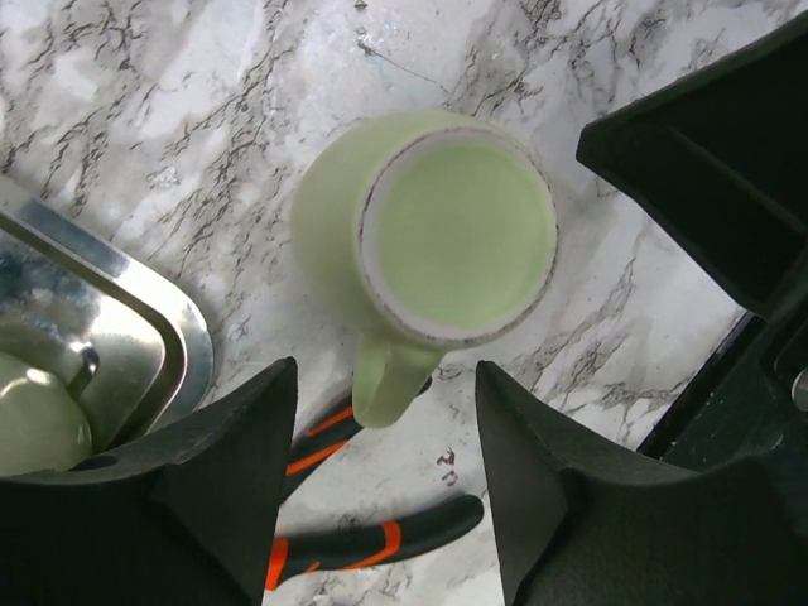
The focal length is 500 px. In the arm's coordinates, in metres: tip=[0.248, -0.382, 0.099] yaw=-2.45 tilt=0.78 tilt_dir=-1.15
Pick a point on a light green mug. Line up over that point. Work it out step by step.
Light green mug: pixel (424, 232)
Spot straight below the gripper: (385, 371)
Error right in the image ≈ 0.004 m
Error up in the image ≈ 0.041 m
Image right, in the arm's axes = (cos(yaw), sin(yaw)) = (cos(-2.45), sin(-2.45)) = (-0.770, -0.638)
Image up, in the arm's axes = (-sin(yaw), cos(yaw)) = (0.638, -0.770)
Move = error right · image right + error up · image up = 0.004 · (-0.770, -0.638) + 0.041 · (0.638, -0.770) = (0.023, -0.034) m
New position = tip + move = (0.248, -0.382) + (0.023, -0.034) = (0.271, -0.416) m
Length of the move = √(0.023² + (-0.034)²) = 0.041 m
Lined up before the move (within 0.02 m)? 0.041 ≥ 0.02, so no
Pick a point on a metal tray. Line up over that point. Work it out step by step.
Metal tray: pixel (89, 314)
Spot straight below the gripper: (385, 371)
Error right in the image ≈ -0.105 m
Error up in the image ≈ 0.009 m
Image right, in the arm's axes = (cos(yaw), sin(yaw)) = (cos(-2.45), sin(-2.45)) = (-0.770, -0.638)
Image up, in the arm's axes = (-sin(yaw), cos(yaw)) = (0.638, -0.770)
Move = error right · image right + error up · image up = -0.105 · (-0.770, -0.638) + 0.009 · (0.638, -0.770) = (0.087, 0.060) m
New position = tip + move = (0.248, -0.382) + (0.087, 0.060) = (0.335, -0.322) m
Length of the move = √(0.087² + 0.060²) = 0.106 m
Lined up before the move (within 0.02 m)? 0.106 ≥ 0.02, so no
